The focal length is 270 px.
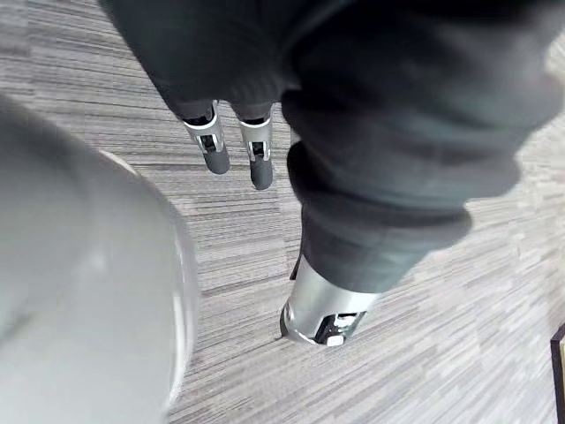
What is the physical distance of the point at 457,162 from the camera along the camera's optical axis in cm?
6.3

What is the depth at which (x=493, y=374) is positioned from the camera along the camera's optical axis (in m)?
1.238

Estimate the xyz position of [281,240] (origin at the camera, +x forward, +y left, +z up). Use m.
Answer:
(0.627, 0.024, -0.047)

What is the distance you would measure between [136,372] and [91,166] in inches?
3.76

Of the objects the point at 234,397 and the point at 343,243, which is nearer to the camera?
the point at 343,243

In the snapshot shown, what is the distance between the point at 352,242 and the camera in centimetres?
8.2

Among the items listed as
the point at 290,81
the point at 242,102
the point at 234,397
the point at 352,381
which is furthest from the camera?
the point at 352,381

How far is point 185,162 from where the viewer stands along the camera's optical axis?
0.512m

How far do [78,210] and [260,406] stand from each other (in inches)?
25.17

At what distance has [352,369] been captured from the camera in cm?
74.8

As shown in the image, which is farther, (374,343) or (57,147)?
(374,343)

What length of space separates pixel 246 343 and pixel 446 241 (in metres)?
0.569

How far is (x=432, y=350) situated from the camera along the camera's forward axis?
3.127 feet

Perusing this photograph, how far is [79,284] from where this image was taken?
100 mm

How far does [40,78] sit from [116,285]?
490 mm

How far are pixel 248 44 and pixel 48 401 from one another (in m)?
0.130

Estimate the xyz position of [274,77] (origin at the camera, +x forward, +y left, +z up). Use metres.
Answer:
(0.076, 0.005, 0.041)

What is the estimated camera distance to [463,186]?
6.8cm

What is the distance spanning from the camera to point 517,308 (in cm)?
143.3

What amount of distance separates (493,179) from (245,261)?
53.7 cm

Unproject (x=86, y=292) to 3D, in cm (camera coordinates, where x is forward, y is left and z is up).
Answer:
(10.2, 7.9, -2.8)

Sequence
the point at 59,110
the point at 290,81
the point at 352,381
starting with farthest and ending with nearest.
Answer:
the point at 352,381
the point at 59,110
the point at 290,81

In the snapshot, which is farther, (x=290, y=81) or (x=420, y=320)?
(x=420, y=320)
